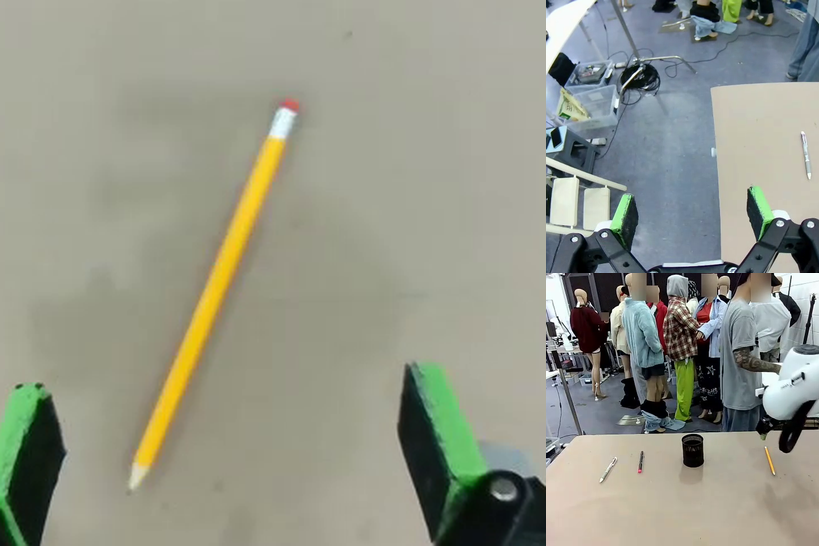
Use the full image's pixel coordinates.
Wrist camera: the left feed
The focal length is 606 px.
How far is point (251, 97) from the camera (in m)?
0.25
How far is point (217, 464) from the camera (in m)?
0.27
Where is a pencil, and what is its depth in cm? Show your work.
Pixel: (211, 294)
Opposite edges: (132, 489), (292, 100)
Apparent size = √((292 − 132)² + (489 − 100)²) = 421 px
True size ≈ 18.7 cm
Depth = focal length × true size / apparent size = 606 × 18.7 / 421 = 26.9 cm
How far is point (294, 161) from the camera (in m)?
0.25
